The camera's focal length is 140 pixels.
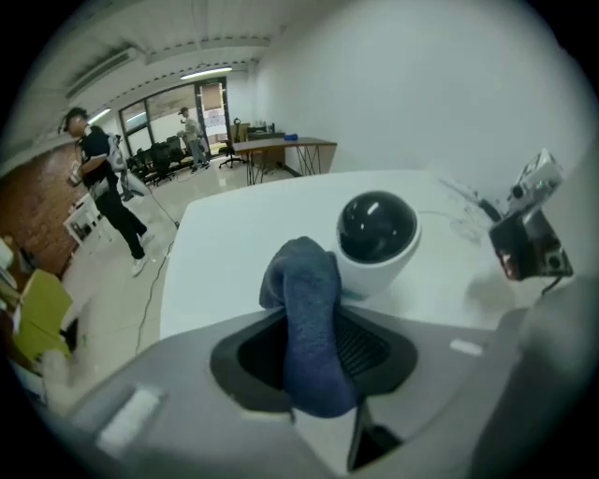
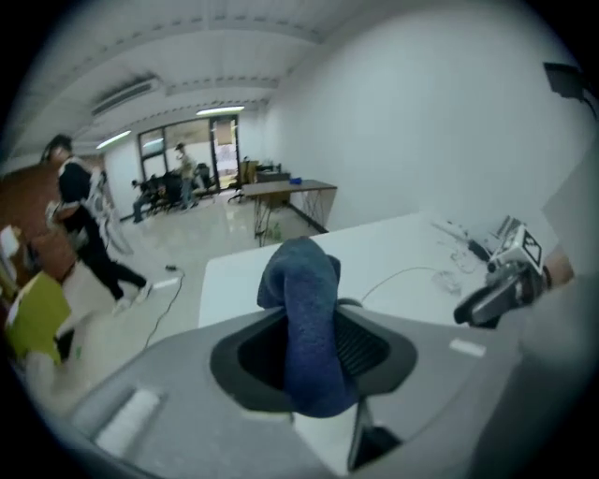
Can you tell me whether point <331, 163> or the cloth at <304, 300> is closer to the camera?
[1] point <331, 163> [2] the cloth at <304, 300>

[2] the cloth at <304, 300>

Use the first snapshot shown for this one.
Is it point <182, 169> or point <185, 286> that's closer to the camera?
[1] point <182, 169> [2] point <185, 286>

[2] point <185, 286>

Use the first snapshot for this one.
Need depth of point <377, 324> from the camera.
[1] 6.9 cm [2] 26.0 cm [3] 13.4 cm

[1] 6.9 cm

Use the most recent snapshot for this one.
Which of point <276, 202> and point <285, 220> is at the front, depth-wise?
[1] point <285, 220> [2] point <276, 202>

[1] point <285, 220>

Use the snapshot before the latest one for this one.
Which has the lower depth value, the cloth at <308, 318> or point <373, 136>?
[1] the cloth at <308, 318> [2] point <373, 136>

[1] the cloth at <308, 318>

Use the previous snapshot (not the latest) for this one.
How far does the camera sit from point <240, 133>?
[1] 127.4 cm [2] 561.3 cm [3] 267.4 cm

[3] 267.4 cm

